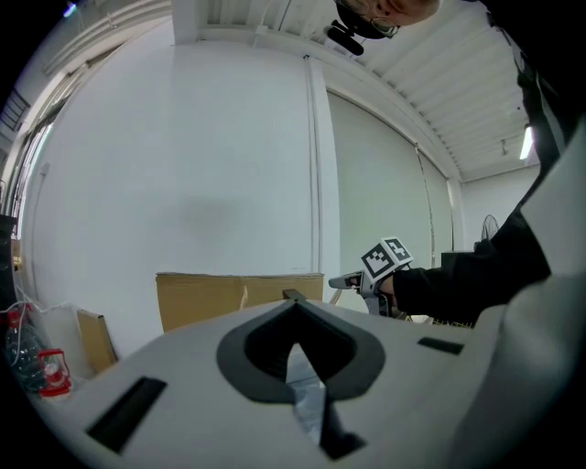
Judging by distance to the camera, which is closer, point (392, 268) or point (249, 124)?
point (392, 268)

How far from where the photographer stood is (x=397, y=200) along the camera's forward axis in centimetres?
104.1

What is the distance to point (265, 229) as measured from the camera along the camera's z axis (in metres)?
0.50

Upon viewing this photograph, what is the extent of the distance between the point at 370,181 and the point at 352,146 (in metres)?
0.30

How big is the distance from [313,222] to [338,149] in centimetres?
63.2

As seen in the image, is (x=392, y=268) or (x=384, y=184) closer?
(x=392, y=268)

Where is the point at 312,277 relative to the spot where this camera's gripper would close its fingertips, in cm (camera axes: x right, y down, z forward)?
(6.3, 11.4, 41.3)

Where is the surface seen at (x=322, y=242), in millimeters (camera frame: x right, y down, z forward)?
(114, 32, 549)

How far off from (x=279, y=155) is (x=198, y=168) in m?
0.33

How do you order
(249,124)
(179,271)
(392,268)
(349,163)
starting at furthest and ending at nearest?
(349,163) → (249,124) → (179,271) → (392,268)

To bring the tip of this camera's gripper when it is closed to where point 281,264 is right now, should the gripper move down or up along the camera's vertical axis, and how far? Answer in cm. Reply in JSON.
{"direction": "down", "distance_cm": 6.0}

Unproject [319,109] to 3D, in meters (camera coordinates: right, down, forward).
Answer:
(0.133, -0.677, 0.592)

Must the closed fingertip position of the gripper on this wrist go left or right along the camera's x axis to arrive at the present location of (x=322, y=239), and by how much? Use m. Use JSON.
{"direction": "right", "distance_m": 0.106}

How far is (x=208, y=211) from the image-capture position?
431 mm

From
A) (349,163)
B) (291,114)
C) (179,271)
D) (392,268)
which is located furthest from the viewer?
(349,163)

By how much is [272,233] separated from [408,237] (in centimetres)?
127.8

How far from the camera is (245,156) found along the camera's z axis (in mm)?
484

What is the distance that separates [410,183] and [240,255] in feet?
5.61

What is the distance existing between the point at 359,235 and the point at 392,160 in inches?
36.23

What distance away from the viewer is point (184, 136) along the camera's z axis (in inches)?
15.46

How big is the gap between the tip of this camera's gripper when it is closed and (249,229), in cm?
41.3

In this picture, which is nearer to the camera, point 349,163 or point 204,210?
point 204,210

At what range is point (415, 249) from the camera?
3.657ft

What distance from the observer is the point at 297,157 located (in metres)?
0.56

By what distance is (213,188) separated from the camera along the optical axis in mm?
439

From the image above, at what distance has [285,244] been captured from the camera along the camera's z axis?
0.52 metres

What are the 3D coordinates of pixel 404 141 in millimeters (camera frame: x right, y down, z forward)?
(1358, -1152, 1251)
